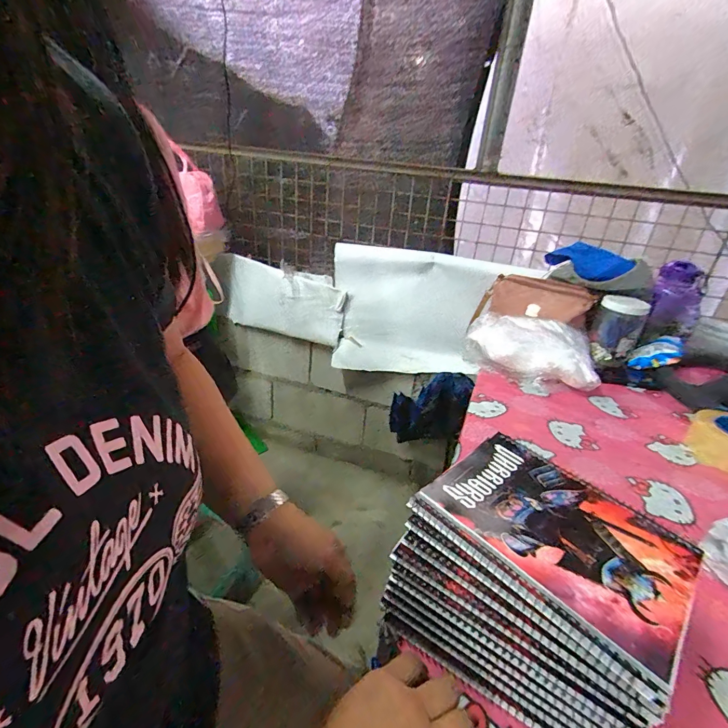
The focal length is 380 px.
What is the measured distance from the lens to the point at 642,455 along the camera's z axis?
0.629m

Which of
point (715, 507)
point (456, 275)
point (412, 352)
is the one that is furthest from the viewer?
point (412, 352)

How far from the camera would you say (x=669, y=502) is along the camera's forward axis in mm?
532

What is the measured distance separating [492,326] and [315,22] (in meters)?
1.555

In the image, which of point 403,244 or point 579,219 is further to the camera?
point 403,244

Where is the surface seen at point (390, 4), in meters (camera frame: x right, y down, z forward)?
(0.107, -1.464, 1.548)

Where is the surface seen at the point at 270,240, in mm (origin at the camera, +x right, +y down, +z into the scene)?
(-340, -449, 1375)

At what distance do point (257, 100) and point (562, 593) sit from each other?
2046 millimetres

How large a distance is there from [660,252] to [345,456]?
1.224 m

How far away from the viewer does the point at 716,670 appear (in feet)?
1.141

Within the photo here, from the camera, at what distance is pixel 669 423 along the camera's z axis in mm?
715

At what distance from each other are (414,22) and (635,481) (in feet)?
5.967

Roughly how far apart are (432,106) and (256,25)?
2.708ft

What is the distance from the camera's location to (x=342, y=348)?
1.339 m

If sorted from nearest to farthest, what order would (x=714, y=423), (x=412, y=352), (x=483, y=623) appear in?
(x=483, y=623) → (x=714, y=423) → (x=412, y=352)

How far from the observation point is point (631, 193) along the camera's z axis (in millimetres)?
996

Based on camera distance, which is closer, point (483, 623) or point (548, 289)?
point (483, 623)

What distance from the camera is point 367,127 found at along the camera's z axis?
5.287 feet

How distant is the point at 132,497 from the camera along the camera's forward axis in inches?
7.15

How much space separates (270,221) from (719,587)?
1404mm

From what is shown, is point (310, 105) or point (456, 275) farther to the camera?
point (310, 105)

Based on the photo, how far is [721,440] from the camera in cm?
61.9

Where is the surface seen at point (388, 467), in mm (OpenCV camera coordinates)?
(97, 404, 1487)
